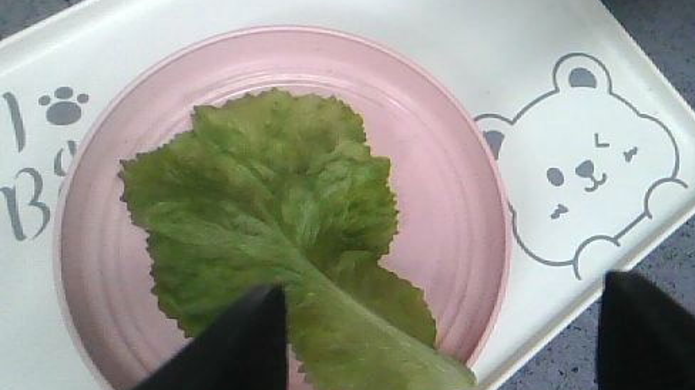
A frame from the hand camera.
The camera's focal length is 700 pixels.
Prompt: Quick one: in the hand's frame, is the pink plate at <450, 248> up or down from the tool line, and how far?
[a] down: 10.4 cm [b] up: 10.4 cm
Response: a

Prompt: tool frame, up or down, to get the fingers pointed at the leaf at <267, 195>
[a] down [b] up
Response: a

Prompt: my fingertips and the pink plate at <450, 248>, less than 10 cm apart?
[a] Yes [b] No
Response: b

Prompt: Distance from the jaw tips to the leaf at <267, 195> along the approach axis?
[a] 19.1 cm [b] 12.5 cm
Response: a

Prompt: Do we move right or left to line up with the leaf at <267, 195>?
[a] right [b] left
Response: b

